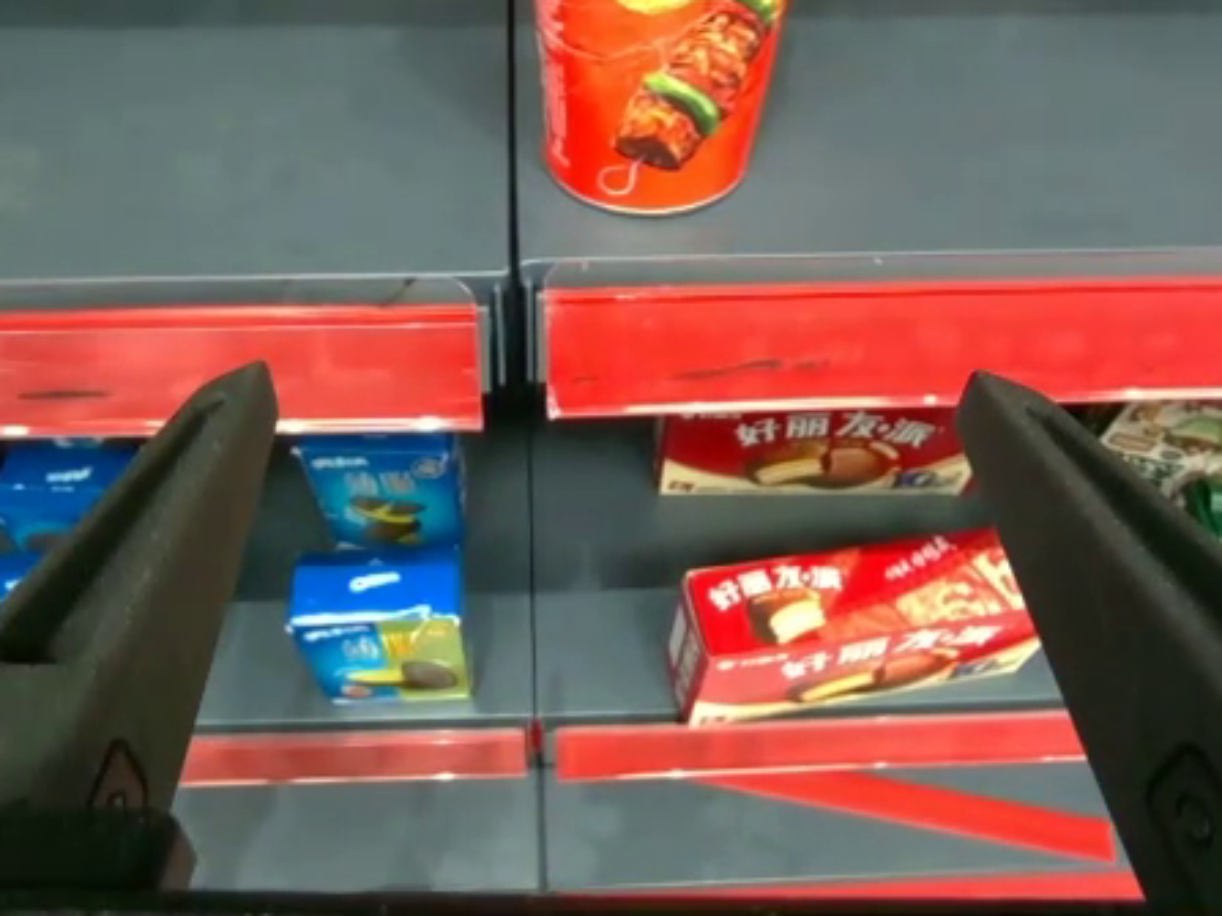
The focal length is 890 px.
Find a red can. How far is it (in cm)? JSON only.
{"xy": [662, 56], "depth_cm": 24.6}
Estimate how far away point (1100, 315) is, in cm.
28.4
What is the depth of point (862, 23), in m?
0.351
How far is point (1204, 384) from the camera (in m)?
0.299
